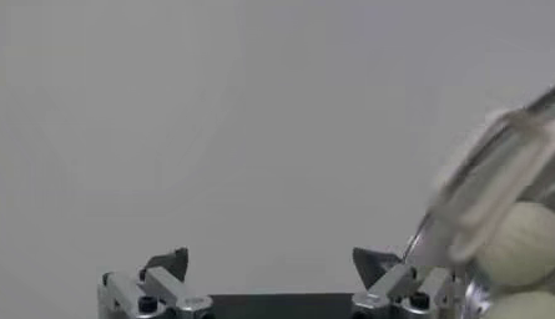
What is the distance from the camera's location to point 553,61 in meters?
0.62

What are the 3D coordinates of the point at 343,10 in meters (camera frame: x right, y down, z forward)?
(0.097, -0.220, 0.614)

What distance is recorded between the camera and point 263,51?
60.8 centimetres

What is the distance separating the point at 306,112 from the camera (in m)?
0.61

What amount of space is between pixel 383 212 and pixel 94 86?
470 millimetres

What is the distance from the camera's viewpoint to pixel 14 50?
59.9 centimetres

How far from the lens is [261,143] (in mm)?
605

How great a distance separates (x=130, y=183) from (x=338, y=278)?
0.34 metres

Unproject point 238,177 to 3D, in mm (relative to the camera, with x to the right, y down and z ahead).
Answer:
(-58, 27, 603)

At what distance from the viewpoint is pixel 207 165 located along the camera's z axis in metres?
0.60

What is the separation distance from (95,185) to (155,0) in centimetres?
29.2

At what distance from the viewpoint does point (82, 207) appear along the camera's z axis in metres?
0.59

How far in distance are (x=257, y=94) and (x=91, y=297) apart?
392 millimetres

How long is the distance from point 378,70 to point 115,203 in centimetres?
43.8

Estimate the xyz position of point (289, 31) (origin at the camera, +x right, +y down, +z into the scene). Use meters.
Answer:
(0.017, -0.189, 0.610)

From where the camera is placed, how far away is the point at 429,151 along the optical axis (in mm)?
615

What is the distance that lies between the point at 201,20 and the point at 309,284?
1.389ft

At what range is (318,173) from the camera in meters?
0.61
